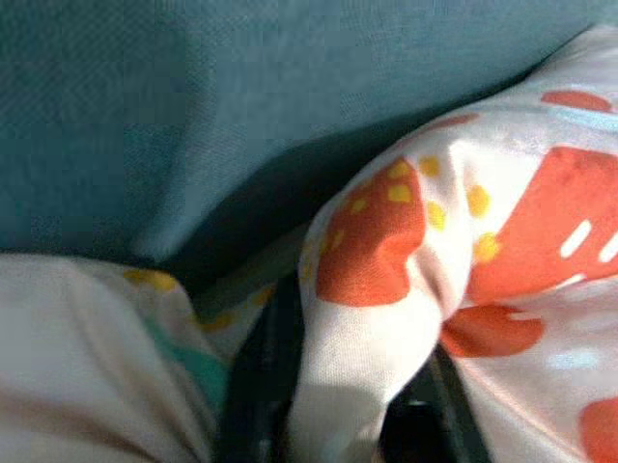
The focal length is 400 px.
Depth reading at point (224,154)? Give it in inches.
=> 4.0
nearer the camera? point (567,133) or point (369,294)
=> point (369,294)
depth from camera for point (201,417)
Give it in inches.
=> 3.0
What is the depth value of point (214,331)? Give it in inches.
=> 3.7
If you measured straight from point (452,297) to point (567,133) with a ruler, what would you get? Give it in inches.
=> 2.1
Say the depth of point (331,282). Give it in inches.
=> 2.7
